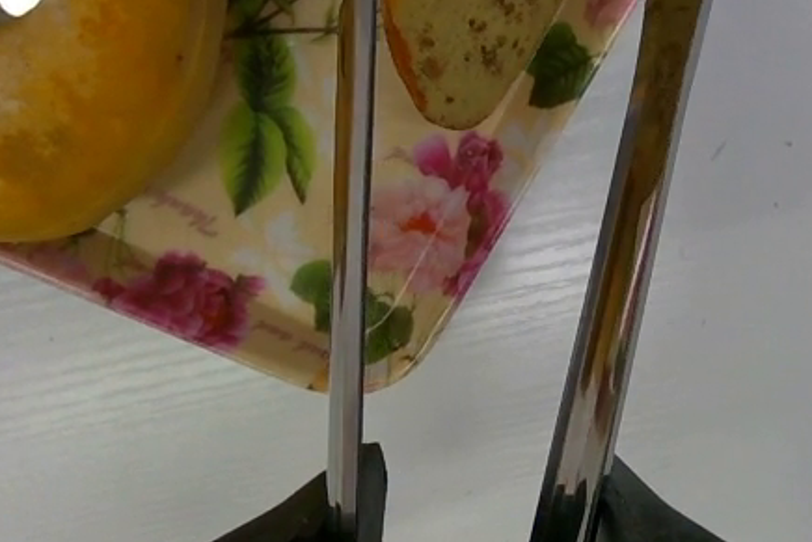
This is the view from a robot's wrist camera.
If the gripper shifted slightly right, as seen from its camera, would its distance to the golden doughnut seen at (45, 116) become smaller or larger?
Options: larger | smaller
larger
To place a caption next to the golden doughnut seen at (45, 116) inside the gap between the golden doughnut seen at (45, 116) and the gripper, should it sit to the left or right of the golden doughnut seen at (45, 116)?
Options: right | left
right
